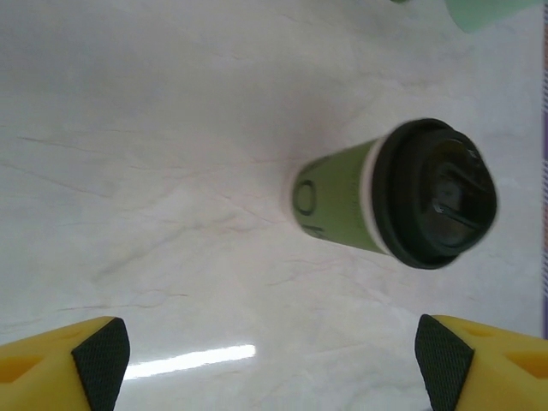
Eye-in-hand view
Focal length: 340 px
Is the black lid within 30 cm of the gripper fingertips along a straight line?
1. Yes
2. No
1
What's the sideways direction that gets the gripper clear of the green cup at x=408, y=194?
1. left
2. right
1
